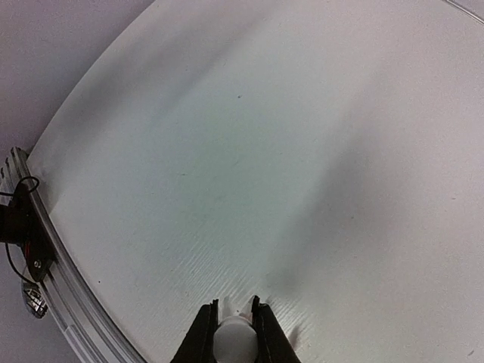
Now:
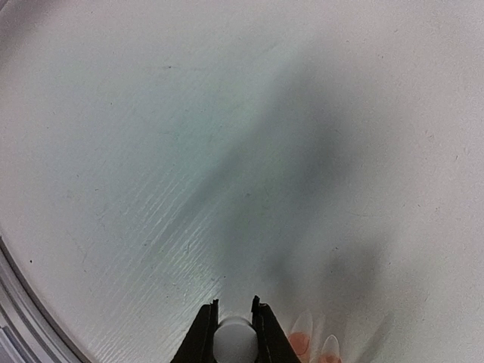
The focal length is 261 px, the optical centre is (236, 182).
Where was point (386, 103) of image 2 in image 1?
[303, 190]
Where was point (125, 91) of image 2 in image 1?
[160, 186]
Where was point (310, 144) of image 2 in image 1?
[256, 217]
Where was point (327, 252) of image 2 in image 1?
[266, 274]
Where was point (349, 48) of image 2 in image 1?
[282, 157]
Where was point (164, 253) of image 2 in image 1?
[182, 275]
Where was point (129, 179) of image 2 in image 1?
[164, 236]
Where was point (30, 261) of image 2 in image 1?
[99, 281]
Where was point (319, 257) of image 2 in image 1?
[261, 277]
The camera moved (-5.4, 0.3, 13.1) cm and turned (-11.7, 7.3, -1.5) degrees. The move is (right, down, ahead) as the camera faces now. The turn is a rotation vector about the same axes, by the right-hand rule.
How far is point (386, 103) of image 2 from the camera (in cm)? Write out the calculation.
Same point in image 1: (303, 190)
Lens distortion: too large to triangulate
Depth ≈ 13.3 cm
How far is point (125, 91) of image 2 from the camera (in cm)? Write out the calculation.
Same point in image 1: (160, 186)
Lens distortion: too large to triangulate
Depth ≈ 15.7 cm
